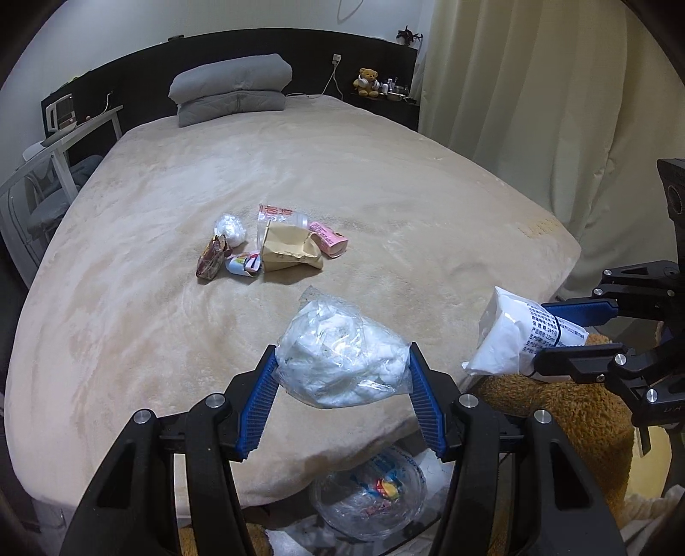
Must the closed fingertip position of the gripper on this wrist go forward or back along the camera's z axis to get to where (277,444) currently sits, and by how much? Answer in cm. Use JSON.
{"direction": "forward", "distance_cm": 10.1}

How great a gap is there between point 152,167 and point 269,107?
857 millimetres

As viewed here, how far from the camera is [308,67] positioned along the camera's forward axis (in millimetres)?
1413

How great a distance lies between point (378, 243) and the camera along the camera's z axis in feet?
1.392

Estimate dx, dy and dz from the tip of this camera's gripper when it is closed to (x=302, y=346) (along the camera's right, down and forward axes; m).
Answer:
(-0.014, -0.013, -0.039)

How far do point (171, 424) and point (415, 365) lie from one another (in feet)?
0.302

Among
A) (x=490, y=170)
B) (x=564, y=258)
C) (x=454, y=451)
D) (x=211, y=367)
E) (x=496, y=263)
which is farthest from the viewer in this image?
(x=490, y=170)

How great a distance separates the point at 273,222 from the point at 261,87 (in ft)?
4.284

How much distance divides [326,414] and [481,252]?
0.394 m

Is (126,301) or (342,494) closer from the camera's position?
(126,301)

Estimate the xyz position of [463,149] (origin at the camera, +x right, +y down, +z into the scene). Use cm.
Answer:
(85.5, -97.6, 157.3)

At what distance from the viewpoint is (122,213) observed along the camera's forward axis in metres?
0.434

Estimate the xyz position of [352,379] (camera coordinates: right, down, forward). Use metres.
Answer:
(0.003, 0.034, 0.093)

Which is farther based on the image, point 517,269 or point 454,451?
point 517,269

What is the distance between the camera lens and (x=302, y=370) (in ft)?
0.304

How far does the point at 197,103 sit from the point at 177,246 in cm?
121.0

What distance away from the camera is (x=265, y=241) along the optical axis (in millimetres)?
320

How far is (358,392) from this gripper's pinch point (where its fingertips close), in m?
0.037

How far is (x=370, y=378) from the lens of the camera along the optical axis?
0.096 metres

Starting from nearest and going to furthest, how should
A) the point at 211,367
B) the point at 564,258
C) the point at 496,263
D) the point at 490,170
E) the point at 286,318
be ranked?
the point at 211,367, the point at 286,318, the point at 496,263, the point at 564,258, the point at 490,170

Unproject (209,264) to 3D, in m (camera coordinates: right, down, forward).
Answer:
(-0.181, -0.029, 0.327)

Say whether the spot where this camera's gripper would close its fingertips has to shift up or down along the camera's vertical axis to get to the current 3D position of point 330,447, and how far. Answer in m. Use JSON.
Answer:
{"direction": "down", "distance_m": 0.138}

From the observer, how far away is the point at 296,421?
9.85 inches

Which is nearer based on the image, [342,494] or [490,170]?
[342,494]

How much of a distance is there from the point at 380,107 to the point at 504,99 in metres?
0.949

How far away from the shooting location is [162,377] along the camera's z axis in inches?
9.02

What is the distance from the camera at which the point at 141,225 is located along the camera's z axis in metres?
0.404
